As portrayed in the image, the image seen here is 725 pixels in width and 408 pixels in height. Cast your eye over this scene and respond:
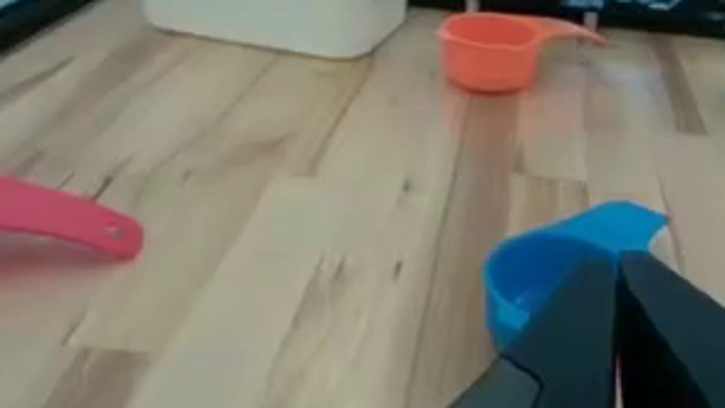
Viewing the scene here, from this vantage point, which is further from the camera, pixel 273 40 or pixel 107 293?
pixel 273 40

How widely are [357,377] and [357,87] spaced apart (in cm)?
29.5

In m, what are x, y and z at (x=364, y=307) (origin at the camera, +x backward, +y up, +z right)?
(-0.368, -0.046, 0.003)

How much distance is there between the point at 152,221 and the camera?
43.1 centimetres

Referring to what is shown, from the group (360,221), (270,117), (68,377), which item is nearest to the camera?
(68,377)

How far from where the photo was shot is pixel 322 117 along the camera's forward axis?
0.54 m

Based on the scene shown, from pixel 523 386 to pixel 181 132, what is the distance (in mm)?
470

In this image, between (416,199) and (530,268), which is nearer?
(530,268)

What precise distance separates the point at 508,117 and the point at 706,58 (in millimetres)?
238

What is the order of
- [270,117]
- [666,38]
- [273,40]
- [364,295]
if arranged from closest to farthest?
[364,295]
[270,117]
[273,40]
[666,38]

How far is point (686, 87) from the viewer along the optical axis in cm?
59.7

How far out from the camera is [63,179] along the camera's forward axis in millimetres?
469

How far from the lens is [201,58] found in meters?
0.63

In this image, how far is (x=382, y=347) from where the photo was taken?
13.58 inches

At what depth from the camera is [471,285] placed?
381mm

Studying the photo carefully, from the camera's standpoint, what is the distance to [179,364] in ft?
1.12

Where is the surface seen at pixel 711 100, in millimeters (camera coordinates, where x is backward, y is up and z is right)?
(-574, 79, 266)

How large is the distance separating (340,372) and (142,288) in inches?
4.12

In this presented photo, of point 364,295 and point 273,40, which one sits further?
point 273,40

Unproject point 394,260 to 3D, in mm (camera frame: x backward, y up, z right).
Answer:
(-400, -27, 17)

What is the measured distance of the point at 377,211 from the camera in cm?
43.9

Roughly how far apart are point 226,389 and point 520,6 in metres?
0.48

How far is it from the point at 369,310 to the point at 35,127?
0.874 feet
